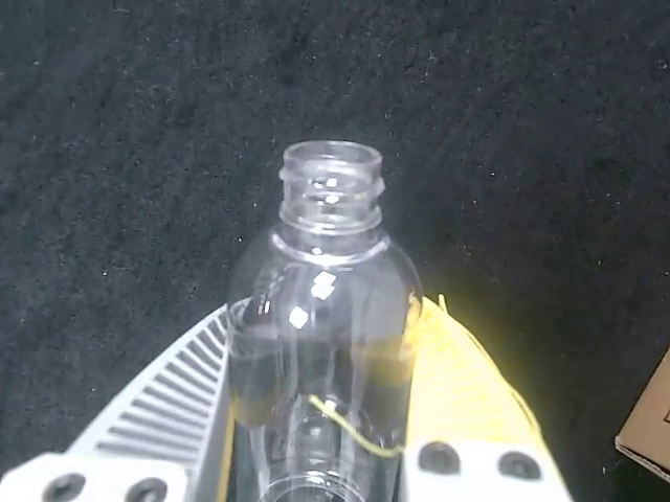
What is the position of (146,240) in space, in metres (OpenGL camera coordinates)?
(-0.061, 0.002, -0.165)

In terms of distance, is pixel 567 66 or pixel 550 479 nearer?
pixel 550 479

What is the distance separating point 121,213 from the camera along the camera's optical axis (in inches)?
6.51

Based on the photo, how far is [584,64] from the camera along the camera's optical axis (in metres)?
0.175

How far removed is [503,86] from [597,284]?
79 mm

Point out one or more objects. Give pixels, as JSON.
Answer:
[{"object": "clear bottle", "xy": [327, 246]}]

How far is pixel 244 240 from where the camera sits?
0.166 meters

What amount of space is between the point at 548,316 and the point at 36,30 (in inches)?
8.17

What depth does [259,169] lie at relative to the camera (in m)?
0.167

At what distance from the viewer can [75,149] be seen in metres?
0.166

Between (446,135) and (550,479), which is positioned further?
(446,135)

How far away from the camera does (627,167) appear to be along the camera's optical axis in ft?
0.570

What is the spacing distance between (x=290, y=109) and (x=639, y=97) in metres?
0.128

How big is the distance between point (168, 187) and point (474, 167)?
10.9cm

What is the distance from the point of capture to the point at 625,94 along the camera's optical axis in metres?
0.175

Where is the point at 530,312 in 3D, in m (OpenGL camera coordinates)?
(0.074, -0.024, -0.170)

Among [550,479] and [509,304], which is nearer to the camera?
[550,479]

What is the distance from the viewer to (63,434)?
0.529 ft
